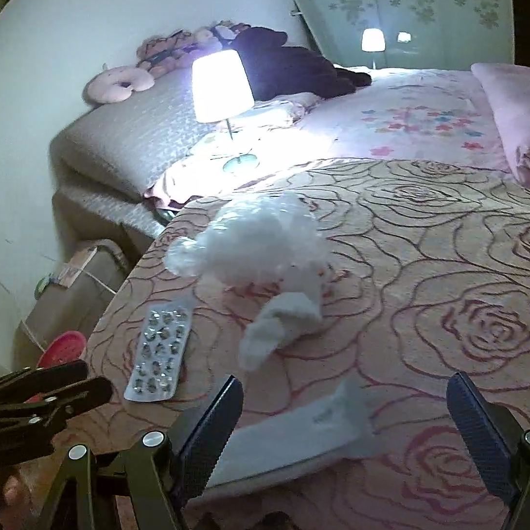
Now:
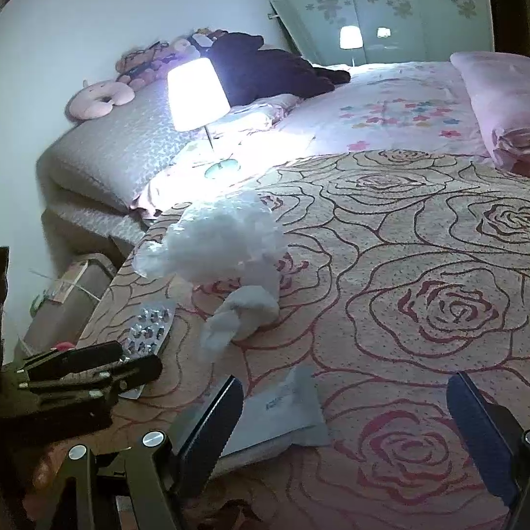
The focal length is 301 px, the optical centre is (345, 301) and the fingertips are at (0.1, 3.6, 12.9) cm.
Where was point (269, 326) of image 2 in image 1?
[311, 335]
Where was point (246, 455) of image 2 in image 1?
[296, 469]
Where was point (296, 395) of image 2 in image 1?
[346, 409]
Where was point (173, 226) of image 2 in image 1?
[212, 224]
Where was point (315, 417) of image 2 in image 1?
[363, 431]
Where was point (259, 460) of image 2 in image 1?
[308, 474]
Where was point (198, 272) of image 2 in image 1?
[236, 274]
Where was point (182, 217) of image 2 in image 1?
[220, 215]
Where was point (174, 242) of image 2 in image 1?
[213, 241]
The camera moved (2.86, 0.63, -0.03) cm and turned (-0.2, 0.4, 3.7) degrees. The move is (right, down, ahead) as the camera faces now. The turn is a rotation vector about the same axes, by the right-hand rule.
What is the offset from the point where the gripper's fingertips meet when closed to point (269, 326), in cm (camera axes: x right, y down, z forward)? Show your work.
In image 1: (311, 335)
Lens distortion: small
Without the rotation = (311, 335) rotated by (0.2, -0.4, -3.7) degrees = (311, 336)
Parallax in x = 311 - 269 = 42 px
Pixels from centre = 311 - 345 = -34 px
Depth = (focal length * move right - pixels from centre * move ahead) / parallax = (301 * 2.86 - (-34) * (-0.03)) / 42 = (860.86 - 1.02) / 42 = 859.84 / 42 = 20.5 cm
Right of the camera ~ -5.3 cm
Down from the camera ~ 1.8 cm
Offset = (right, down, depth) - fingertips = (-5.3, 1.8, 20.5) - (0.1, 3.6, 12.9) = (-5.4, -1.8, 7.6) cm
Between the fingers? no
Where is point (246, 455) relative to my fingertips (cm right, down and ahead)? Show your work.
In image 1: (296, 469)
Lens distortion: too large to triangulate
Estimated depth ~ 12.7 cm
Right of the camera ~ -4.8 cm
Down from the camera ~ 7.5 cm
Offset = (right, down, depth) - fingertips = (-4.8, 7.5, 12.7) - (0.1, 3.6, 12.9) = (-4.9, 3.9, -0.2) cm
Between the fingers? no
